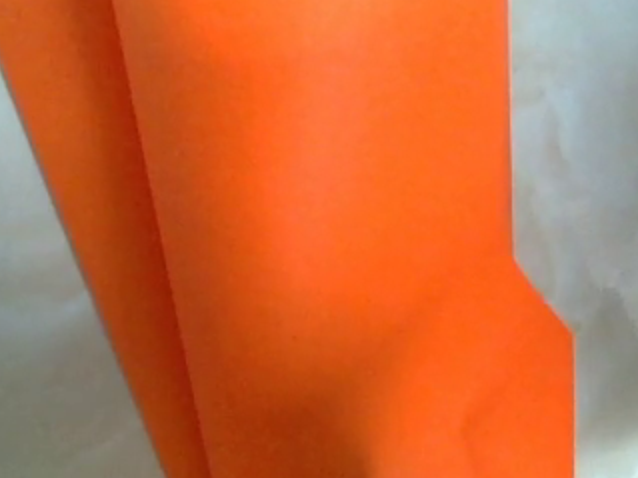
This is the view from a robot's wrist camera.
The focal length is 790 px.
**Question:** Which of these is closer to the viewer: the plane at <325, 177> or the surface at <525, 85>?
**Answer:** plane at <325, 177>

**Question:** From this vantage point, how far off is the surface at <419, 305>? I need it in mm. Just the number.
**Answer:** 96

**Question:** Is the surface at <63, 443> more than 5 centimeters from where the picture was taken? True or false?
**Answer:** true

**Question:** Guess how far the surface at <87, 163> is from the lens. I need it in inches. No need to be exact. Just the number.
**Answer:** 3

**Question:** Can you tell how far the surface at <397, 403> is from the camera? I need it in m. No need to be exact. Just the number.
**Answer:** 0.09

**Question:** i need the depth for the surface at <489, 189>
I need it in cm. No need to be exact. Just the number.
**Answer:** 10

